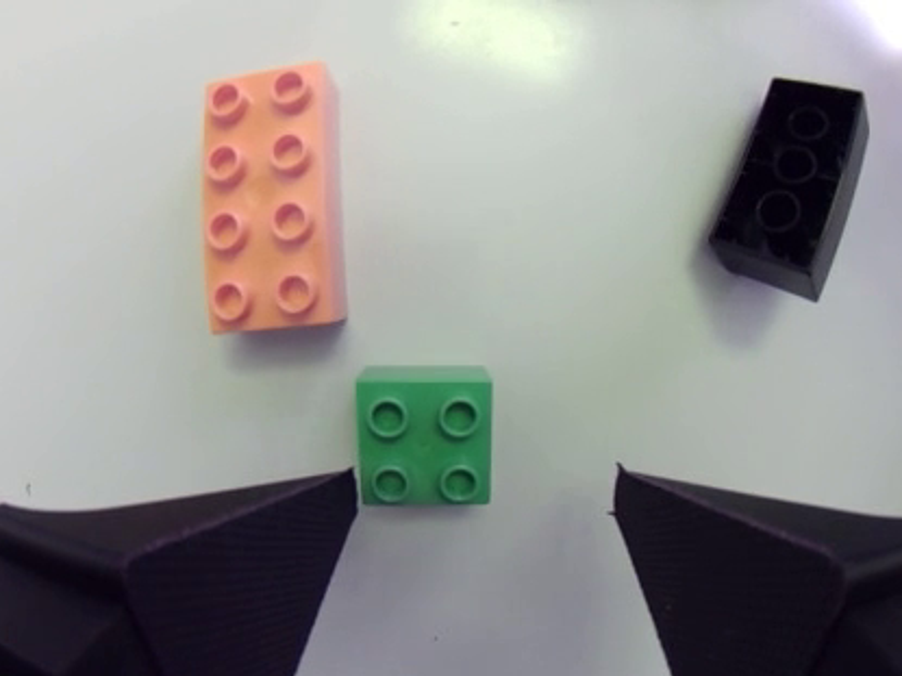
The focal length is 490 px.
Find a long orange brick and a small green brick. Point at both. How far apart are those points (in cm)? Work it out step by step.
Long orange brick: at (272, 196), depth ~ 10.1 cm
Small green brick: at (424, 435), depth ~ 11.2 cm
Difference in the image plane ~ 6.4 cm
Depth difference = 11.2 - 10.1 = 1.1 cm
Total distance = sqrt(difference in the image plane**2 + depth difference**2) = sqrt(6.4**2 + 1.1**2) = 6.5 cm
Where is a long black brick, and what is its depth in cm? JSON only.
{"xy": [792, 159], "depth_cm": 11.0}
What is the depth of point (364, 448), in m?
0.111
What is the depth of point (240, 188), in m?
0.099
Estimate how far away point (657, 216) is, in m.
0.129
